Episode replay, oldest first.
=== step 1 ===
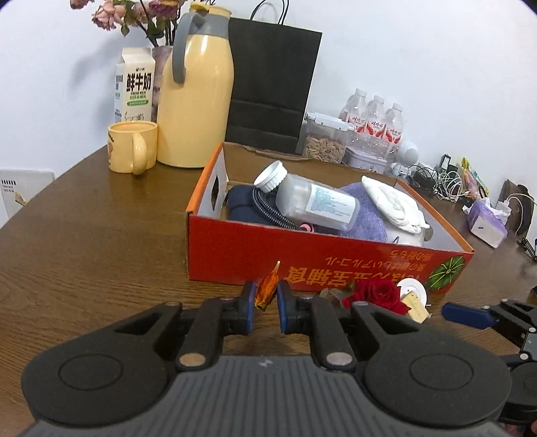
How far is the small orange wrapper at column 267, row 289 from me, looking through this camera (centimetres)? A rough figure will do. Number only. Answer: 14
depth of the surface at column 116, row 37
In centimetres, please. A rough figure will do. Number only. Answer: 46
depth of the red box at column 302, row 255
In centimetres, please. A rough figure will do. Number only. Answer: 20
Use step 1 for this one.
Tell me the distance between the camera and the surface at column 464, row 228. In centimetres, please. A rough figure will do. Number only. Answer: 49
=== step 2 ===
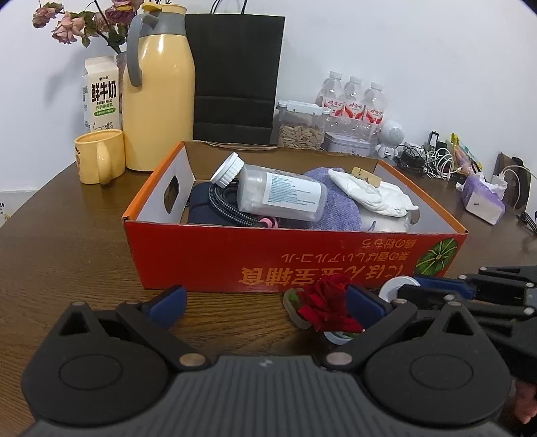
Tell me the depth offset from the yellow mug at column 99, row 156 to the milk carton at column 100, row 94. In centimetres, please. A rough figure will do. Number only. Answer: 7
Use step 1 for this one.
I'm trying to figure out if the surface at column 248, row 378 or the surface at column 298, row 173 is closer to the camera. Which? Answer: surface at column 248, row 378
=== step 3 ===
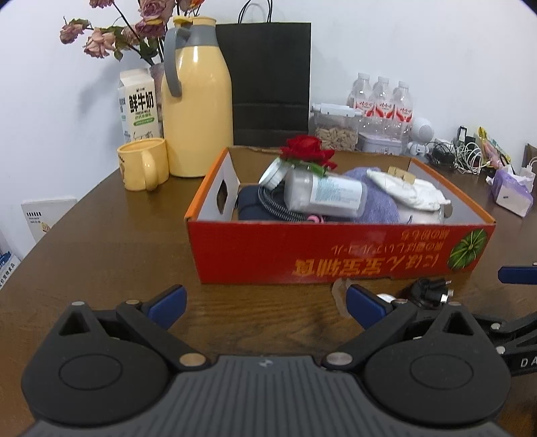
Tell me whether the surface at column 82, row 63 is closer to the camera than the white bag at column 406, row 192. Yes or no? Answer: No
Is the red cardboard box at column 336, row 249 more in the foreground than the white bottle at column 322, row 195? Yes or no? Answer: Yes
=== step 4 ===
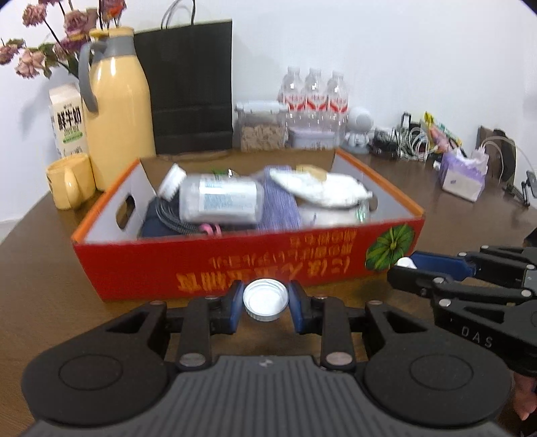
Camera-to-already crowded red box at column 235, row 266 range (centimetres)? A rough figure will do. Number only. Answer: 20
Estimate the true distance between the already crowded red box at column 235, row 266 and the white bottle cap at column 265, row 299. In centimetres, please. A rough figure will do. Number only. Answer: 6
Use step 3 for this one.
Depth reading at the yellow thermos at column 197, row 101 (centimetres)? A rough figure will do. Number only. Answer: 38
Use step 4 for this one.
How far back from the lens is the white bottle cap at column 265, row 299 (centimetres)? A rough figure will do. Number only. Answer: 14
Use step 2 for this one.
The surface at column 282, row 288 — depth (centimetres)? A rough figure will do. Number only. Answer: 21
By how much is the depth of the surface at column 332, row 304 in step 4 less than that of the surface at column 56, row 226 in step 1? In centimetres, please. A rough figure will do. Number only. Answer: 13
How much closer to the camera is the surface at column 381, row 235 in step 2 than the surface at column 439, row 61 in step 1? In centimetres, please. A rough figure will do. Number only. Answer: 34
